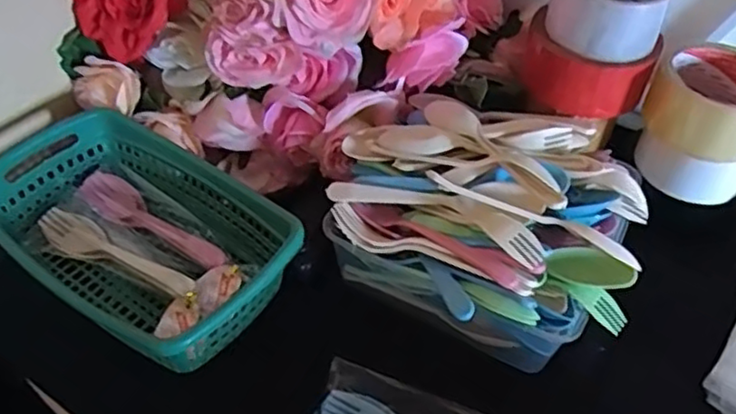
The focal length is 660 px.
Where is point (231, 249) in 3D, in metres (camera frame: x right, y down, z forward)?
(-0.113, 0.035, 0.548)

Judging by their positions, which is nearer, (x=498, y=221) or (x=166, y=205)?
(x=498, y=221)

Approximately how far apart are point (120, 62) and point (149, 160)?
0.088 meters

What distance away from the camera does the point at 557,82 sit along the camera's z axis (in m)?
0.533

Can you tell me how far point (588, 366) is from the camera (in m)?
0.507

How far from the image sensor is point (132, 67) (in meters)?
0.587

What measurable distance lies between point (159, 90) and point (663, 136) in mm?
445

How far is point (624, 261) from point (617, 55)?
172 mm

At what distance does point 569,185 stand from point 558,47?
12.7cm

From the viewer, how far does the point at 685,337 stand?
490mm

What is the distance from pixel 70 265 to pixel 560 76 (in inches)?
16.72

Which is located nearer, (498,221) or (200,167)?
(498,221)

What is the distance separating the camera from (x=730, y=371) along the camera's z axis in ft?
1.570

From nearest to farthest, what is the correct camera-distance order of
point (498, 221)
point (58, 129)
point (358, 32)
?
point (498, 221), point (358, 32), point (58, 129)

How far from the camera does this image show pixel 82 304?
41.8cm

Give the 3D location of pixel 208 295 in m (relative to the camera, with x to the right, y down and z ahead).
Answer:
(-0.122, 0.067, 0.505)

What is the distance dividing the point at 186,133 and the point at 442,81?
0.776 ft

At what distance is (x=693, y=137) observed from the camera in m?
0.518

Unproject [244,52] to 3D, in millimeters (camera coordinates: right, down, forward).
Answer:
(-97, -121, 517)

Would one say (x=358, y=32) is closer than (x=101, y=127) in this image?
Yes

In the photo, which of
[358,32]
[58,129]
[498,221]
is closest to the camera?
[498,221]

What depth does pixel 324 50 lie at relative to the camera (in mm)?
530

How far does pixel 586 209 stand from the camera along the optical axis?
48.1cm
